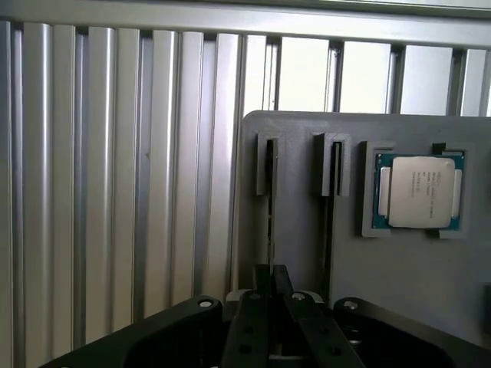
depth reading for the CPU @ <418, 192> (cm): 17.4
depth reading for the slatted desk @ <116, 199> (cm): 19.6
depth reading for the grey holder @ <399, 284> (cm): 19.2
the CPU @ <418, 192> span across (cm): 5.1
